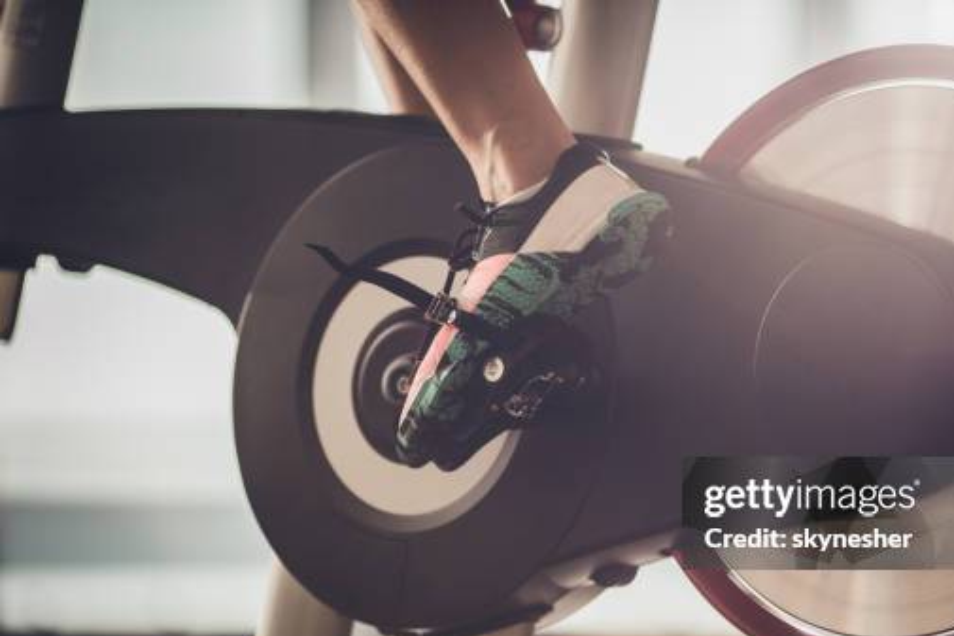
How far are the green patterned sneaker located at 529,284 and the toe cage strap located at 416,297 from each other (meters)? about 0.09 meters
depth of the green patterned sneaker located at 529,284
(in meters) about 1.20 meters
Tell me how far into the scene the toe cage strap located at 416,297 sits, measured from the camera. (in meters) about 1.25 meters
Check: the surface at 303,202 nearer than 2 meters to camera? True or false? true
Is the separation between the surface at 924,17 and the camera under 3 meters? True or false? true
